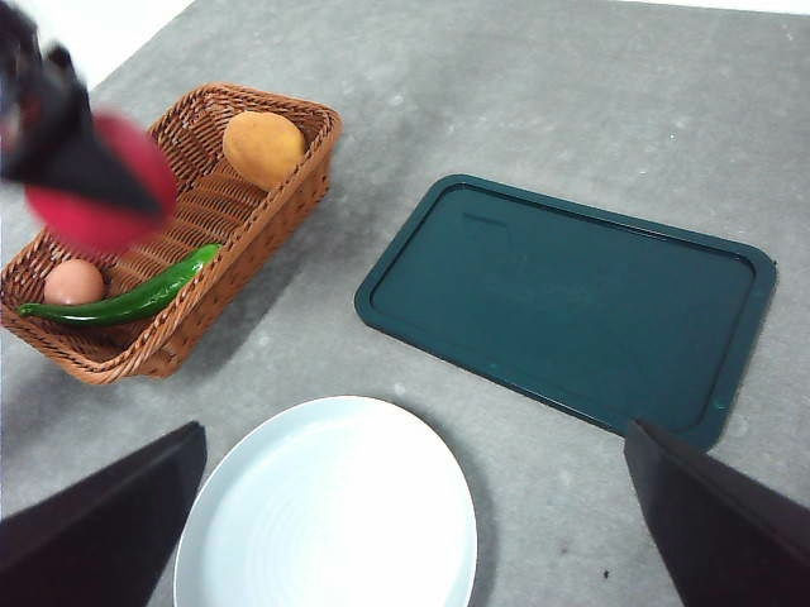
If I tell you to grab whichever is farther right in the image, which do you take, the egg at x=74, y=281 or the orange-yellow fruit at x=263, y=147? the orange-yellow fruit
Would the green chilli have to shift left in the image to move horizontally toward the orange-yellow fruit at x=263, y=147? no
